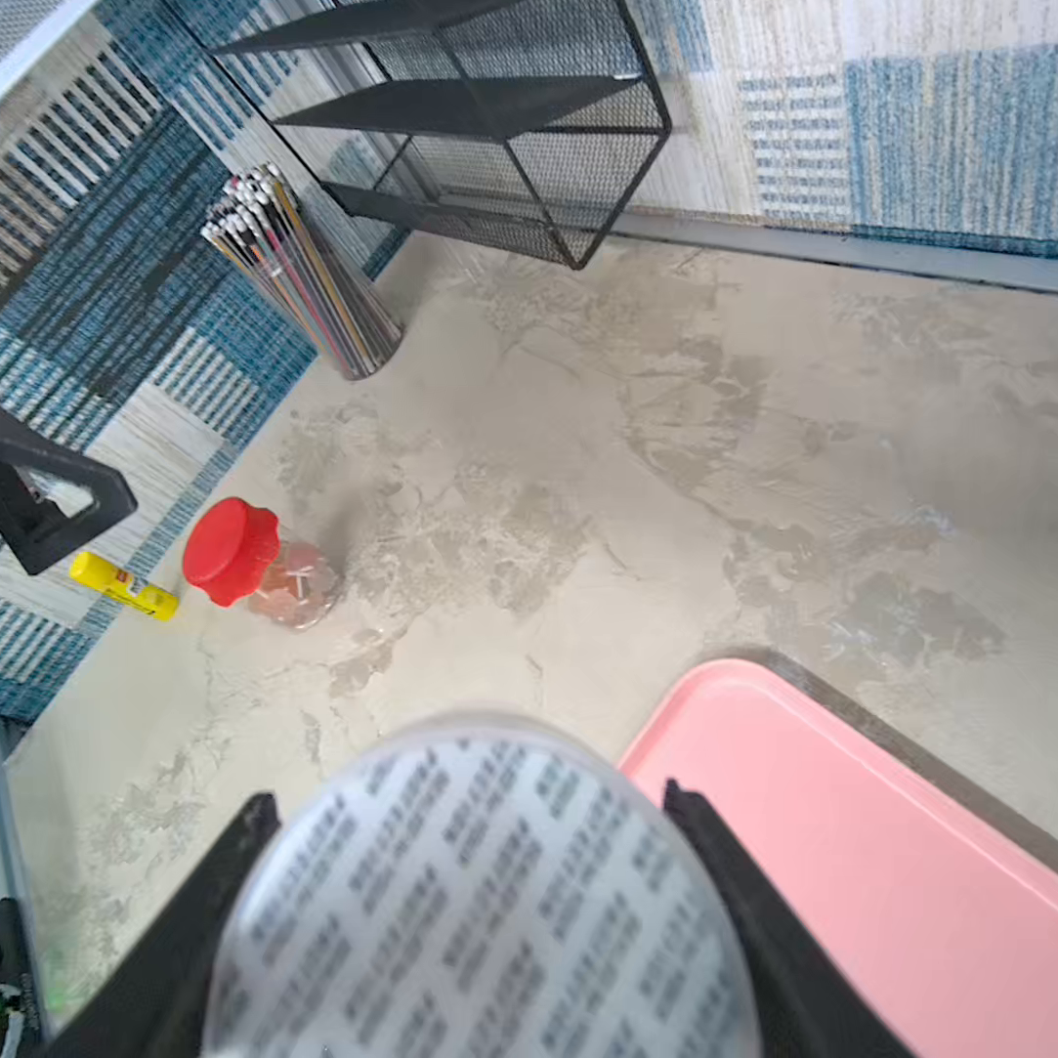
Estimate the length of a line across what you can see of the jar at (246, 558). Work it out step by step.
True size ≈ 11.6 cm
Edges: (190, 536), (336, 593)
Size in pixels = √((336 − 190)² + (593 − 536)²) = 157 px
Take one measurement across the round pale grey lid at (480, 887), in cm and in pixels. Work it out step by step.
True size ≈ 4.8 cm
Edges: (245, 887), (712, 887)
Size in pixels = 712 − 245 = 467 px
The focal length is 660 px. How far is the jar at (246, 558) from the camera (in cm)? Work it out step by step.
Distance = focal length × true size / size in pixels = 660 × 11.6 / 157 = 48.8 cm
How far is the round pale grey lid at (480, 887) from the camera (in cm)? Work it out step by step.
Distance = focal length × true size / size in pixels = 660 × 4.8 / 467 = 6.8 cm
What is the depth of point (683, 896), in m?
0.065
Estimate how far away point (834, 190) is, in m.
0.461
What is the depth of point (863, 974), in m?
0.264
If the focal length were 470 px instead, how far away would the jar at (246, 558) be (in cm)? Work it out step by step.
Distance = focal length × true size / size in pixels = 470 × 11.6 / 157 = 34.7 cm
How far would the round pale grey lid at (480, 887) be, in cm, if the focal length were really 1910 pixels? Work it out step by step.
Distance = focal length × true size / size in pixels = 1910 × 4.8 / 467 = 19.6 cm
